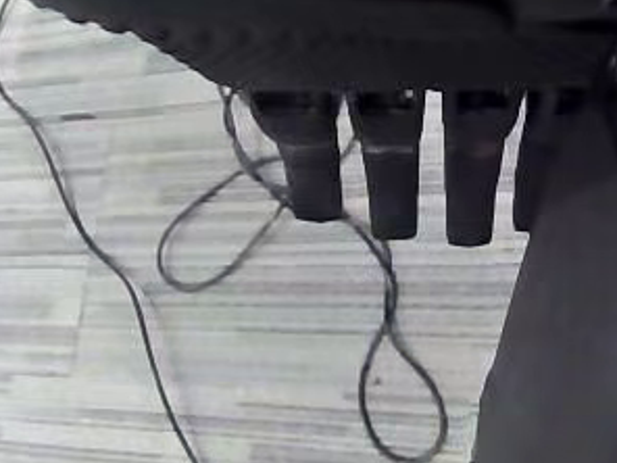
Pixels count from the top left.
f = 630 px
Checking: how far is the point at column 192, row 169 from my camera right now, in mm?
811 millimeters or so.

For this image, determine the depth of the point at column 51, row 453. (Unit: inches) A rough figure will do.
Roughly 32 inches from the viewpoint.

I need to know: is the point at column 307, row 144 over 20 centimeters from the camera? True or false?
false

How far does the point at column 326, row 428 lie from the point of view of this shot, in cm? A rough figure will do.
I'd say 64 centimeters.

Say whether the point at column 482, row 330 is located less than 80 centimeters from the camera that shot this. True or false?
true

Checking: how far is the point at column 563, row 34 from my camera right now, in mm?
The camera is 60 millimeters from the point at column 563, row 34.

